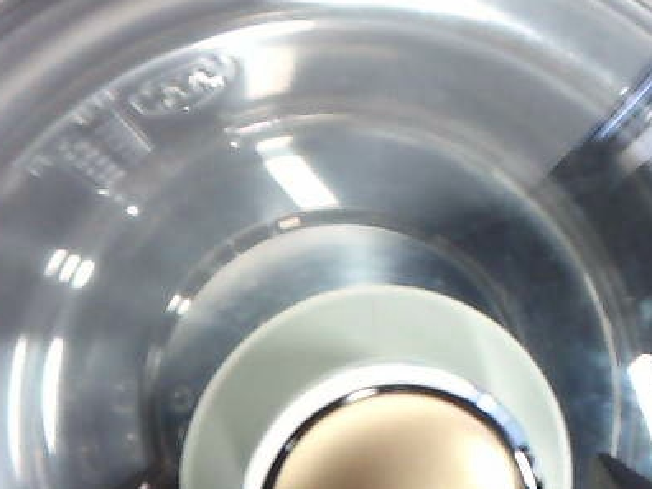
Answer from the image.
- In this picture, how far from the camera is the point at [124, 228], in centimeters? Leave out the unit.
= 22.3
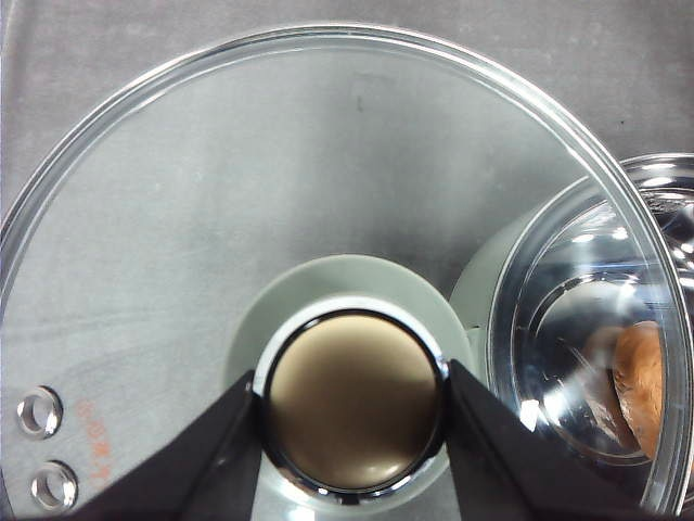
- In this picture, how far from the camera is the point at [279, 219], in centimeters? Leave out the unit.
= 42.7
